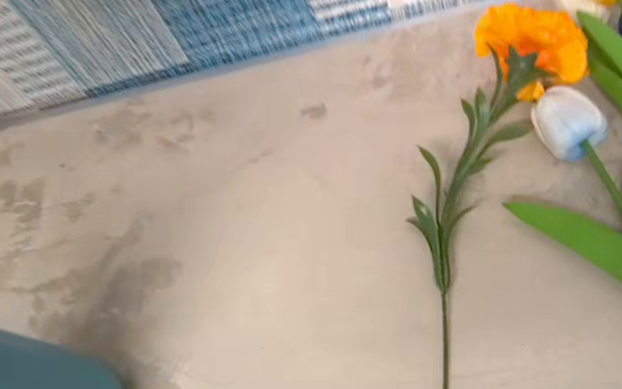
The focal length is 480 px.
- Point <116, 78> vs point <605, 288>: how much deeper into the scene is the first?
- 28 centimeters.
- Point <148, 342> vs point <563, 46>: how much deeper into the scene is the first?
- 6 centimeters.
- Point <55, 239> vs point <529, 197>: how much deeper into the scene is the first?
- 13 centimeters.
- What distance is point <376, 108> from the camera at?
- 37 centimeters.
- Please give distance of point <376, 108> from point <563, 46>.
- 14 centimeters.
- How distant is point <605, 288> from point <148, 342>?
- 28 centimeters.
